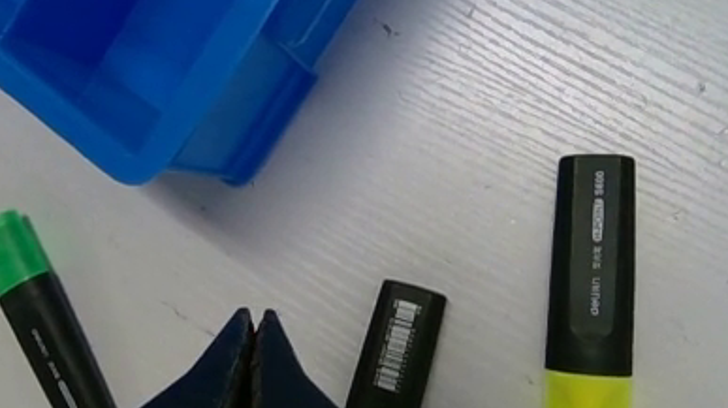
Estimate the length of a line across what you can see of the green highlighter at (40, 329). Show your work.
Physical size ≈ 2.6 cm
Edges: (18, 340), (73, 313)
Size in pixels = √((73 − 18)² + (340 − 313)²) = 61 px
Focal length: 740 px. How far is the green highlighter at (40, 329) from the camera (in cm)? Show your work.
Depth = focal length × physical size ÷ size in pixels = 740 × 2.6 ÷ 61 = 31.5 cm
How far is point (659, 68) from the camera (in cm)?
24.6
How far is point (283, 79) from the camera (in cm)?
25.8
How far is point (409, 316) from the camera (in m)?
0.262
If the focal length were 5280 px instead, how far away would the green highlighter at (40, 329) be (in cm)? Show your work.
Depth = focal length × physical size ÷ size in pixels = 5280 × 2.6 ÷ 61 = 225.0 cm
